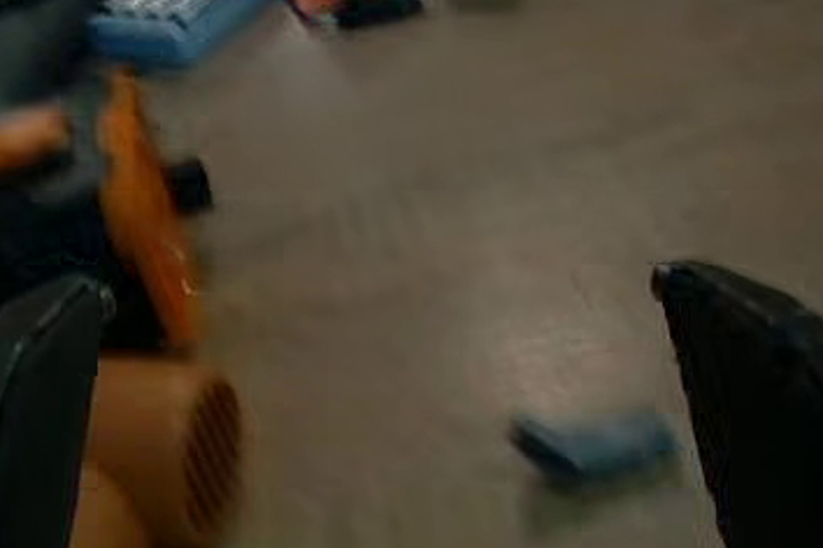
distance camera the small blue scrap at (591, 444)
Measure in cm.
21.6 cm.

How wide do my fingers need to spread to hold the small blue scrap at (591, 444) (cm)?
1.6 cm.

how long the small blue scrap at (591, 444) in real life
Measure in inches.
1.4 in.

